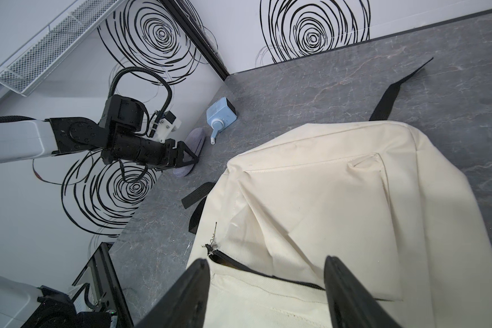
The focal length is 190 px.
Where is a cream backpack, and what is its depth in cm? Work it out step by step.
Position in the image: (338, 180)
Opposite edges: (199, 224), (484, 224)
Span in pixels = 484 − 199 = 285 px
Physical span ≈ 37.1 cm
Depth = focal length × physical span ÷ span in pixels = 190 × 37.1 ÷ 285 = 24.7 cm
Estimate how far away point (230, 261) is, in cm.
23.0
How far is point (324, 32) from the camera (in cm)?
51.4
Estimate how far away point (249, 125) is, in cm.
52.0
